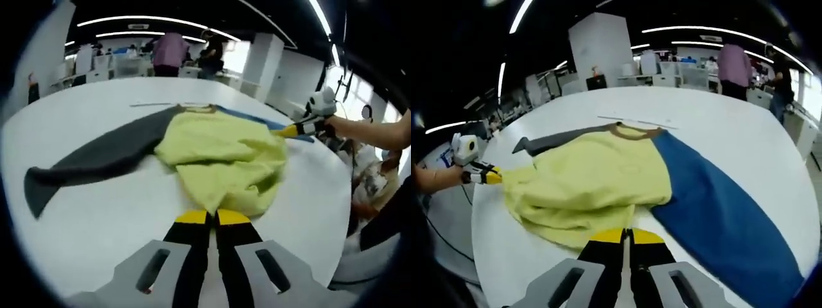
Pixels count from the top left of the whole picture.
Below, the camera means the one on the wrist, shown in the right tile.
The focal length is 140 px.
> Depth to the garment located at <598, 186>, please. Reply in plain English.
I'd say 167 millimeters.
> Please compute the straight-line distance between the template located at <636, 121> and the table located at <719, 122>. Reply in plain English.
I'd say 247 millimeters.
> Who's farther from the camera here, the template located at <636, 121> or the surface at <593, 139>? Reply in plain English.
The template located at <636, 121>, I'd say.
> does the table located at <719, 122> sit further than 120 millimeters away from the lens
Yep
> So how far away from us is the surface at <517, 97> in this picture? Reply in plain English.
Estimated at 3528 millimeters.
> Tell me the distance from the viewpoint to the surface at <655, 125>. Reply in plain English.
Estimated at 338 millimeters.
